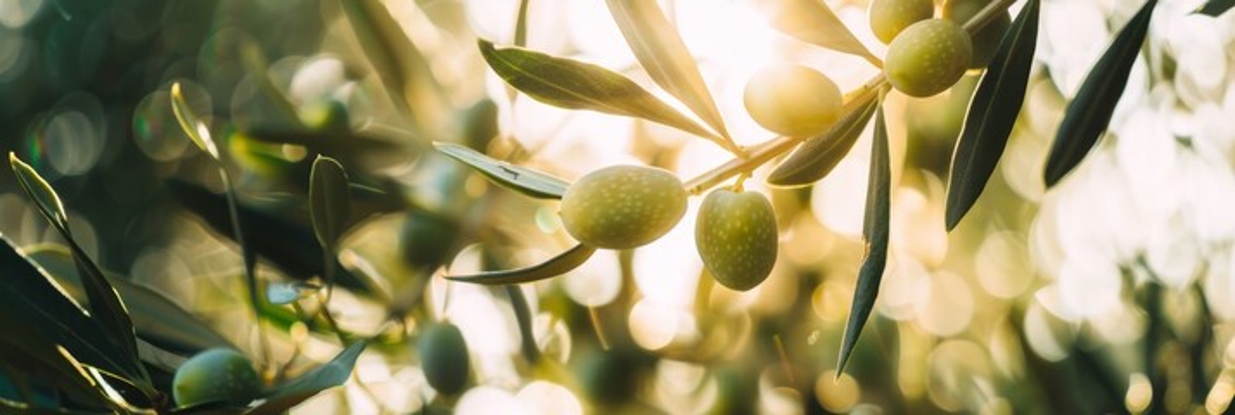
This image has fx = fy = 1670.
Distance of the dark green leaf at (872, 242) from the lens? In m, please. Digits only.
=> 0.293
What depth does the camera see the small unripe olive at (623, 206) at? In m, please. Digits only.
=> 0.300
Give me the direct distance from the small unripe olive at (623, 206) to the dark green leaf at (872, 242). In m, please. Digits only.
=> 0.045
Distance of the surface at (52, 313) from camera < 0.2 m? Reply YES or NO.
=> NO
